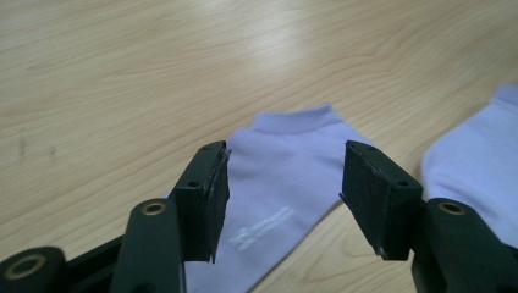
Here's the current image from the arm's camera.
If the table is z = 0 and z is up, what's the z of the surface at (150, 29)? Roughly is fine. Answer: Its height is 0 mm.
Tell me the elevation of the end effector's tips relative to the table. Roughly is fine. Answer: The drop is 67 mm.
